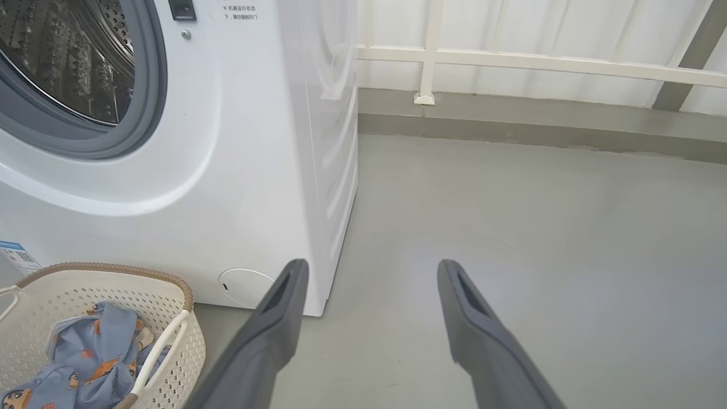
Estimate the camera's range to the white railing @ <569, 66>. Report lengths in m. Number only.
0.967
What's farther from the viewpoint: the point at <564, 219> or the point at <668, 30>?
point at <668, 30>
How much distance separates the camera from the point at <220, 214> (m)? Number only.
0.406
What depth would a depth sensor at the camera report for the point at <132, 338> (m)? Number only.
0.439
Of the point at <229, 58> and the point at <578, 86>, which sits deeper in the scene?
point at <578, 86>
